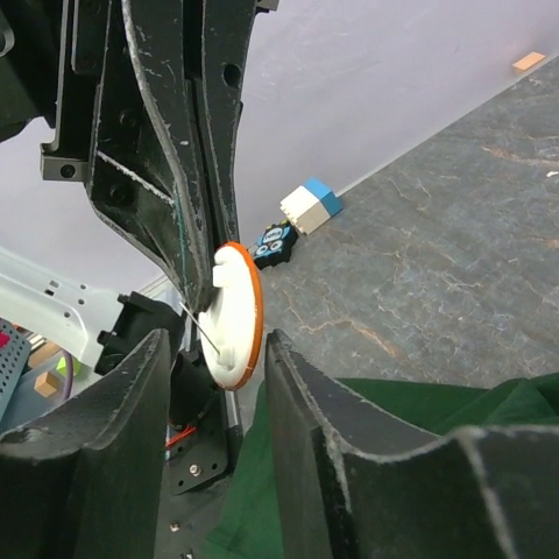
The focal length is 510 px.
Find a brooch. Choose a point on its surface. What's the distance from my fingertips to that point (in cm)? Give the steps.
Where the fingertips would meet: pixel (216, 338), depth ≈ 15.0 cm
Brooch: pixel (240, 308), depth ≈ 14.0 cm
Ahead = object depth − fingertip depth = 14.0 − 15.0 = -1.0 cm
Right of the fingertips ≈ 0.7 cm
Down from the fingertips ≈ -0.9 cm
Distance = √(ahead² + right² + down²) = √((-1.0)² + 0.7² + (-0.9)²) = 1.5 cm
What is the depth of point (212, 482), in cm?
47.5
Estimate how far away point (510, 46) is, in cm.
67.3
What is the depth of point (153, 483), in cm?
10.5
